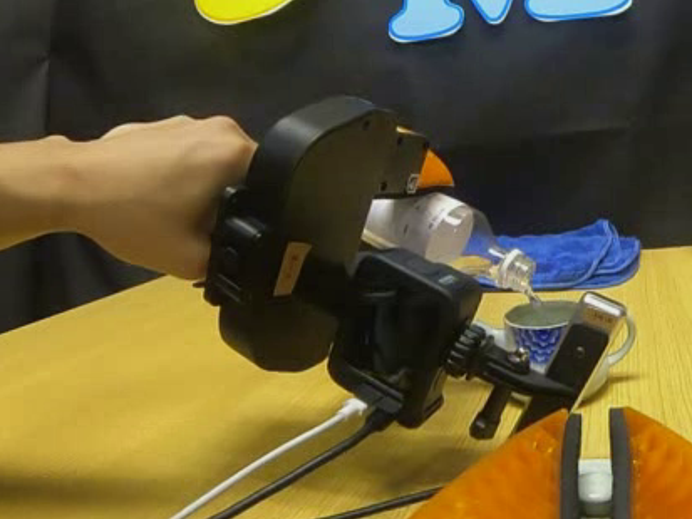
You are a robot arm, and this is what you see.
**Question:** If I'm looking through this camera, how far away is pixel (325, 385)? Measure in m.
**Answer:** 0.446

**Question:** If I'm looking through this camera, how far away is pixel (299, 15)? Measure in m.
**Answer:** 0.780

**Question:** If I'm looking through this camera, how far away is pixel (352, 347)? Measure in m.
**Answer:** 0.237

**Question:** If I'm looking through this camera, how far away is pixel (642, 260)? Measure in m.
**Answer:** 0.611

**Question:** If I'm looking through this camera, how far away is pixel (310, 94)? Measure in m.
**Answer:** 0.802

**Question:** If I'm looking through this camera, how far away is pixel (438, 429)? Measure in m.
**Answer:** 0.346

